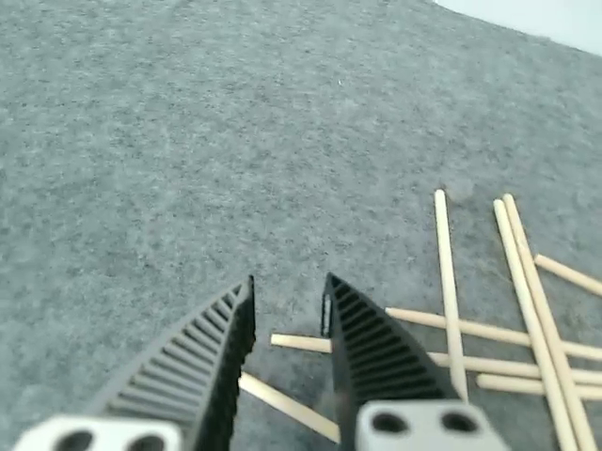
[request] Work out which of the spot at pixel (566,151) and the spot at pixel (485,372) is closer to the camera.
[A] the spot at pixel (485,372) [B] the spot at pixel (566,151)
[reply] A
[request] Work out which of the spot at pixel (457,282) and the spot at pixel (192,430) is closer to the camera.
[A] the spot at pixel (192,430) [B] the spot at pixel (457,282)
[reply] A
[request] Work out which of the spot at pixel (423,51) and the spot at pixel (396,252) is closer to the camera.
[A] the spot at pixel (396,252) [B] the spot at pixel (423,51)
[reply] A
[request] Could you tell me how far apart the spot at pixel (566,151) and the spot at pixel (457,282) really are?
[A] 12.0 centimeters [B] 7.1 centimeters
[reply] A
